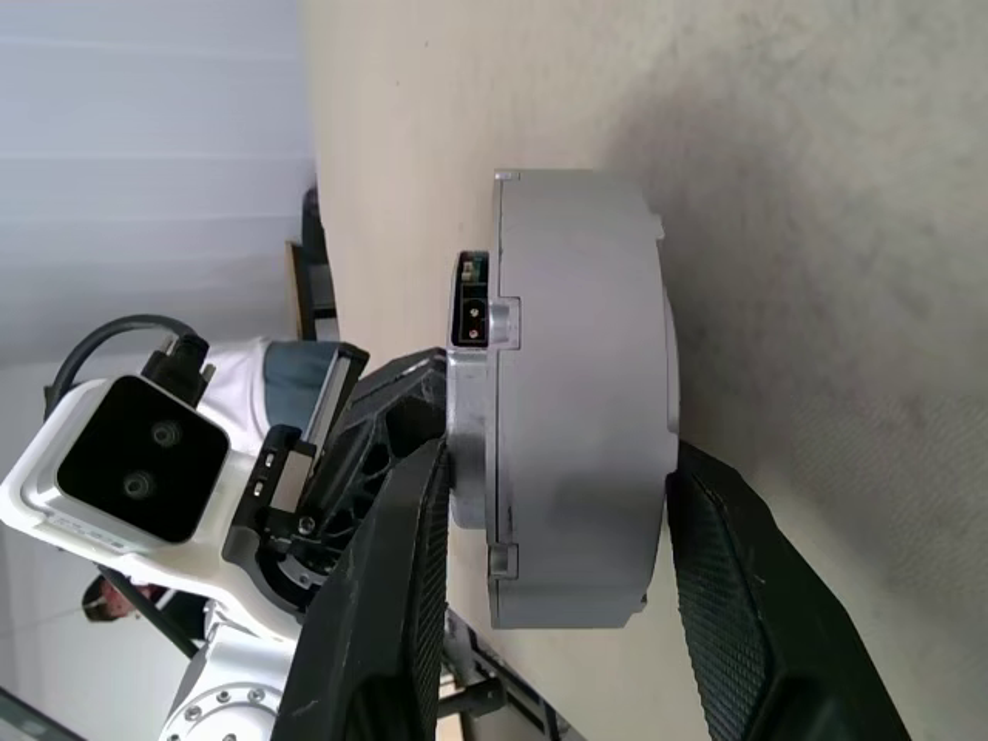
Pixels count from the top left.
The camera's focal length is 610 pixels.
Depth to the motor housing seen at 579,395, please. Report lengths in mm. Approximately 81 mm
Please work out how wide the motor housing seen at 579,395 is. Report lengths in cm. Approximately 3.3 cm
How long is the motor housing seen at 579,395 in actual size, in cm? Approximately 7.4 cm
